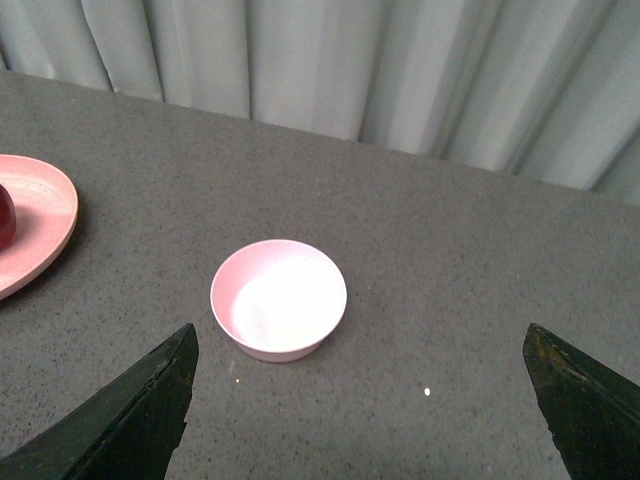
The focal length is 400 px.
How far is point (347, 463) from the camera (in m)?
0.310
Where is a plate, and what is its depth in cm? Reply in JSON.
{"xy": [43, 194], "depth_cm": 45.9}
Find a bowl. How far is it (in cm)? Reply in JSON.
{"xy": [278, 290], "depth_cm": 41.0}
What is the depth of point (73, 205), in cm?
43.6
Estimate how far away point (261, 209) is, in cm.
49.2
